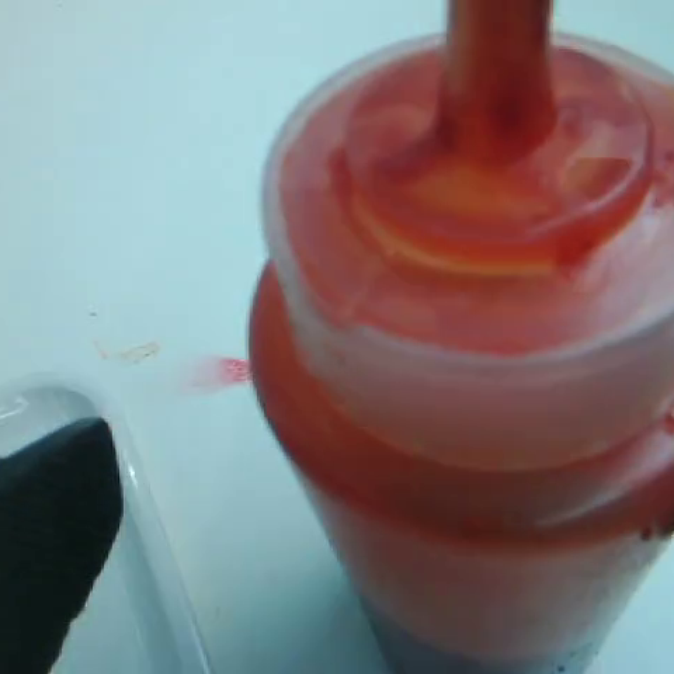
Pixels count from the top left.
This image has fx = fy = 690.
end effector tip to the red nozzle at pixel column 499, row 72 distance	0.077 metres
